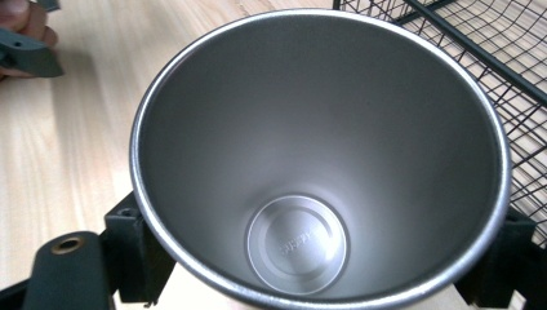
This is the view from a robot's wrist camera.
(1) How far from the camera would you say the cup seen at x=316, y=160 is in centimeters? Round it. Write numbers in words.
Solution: Twelve centimetres
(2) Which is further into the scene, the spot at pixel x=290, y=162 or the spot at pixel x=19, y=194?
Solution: The spot at pixel x=19, y=194
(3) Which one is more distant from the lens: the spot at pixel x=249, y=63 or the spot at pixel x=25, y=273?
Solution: The spot at pixel x=25, y=273
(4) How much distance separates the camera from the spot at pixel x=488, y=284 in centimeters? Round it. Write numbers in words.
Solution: Six centimetres
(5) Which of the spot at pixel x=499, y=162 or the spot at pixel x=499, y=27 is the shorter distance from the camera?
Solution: The spot at pixel x=499, y=162
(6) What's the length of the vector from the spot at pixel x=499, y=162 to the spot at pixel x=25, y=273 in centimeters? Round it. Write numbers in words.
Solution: Twenty-three centimetres
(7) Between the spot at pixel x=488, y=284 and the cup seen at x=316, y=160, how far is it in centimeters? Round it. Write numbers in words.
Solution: Seven centimetres
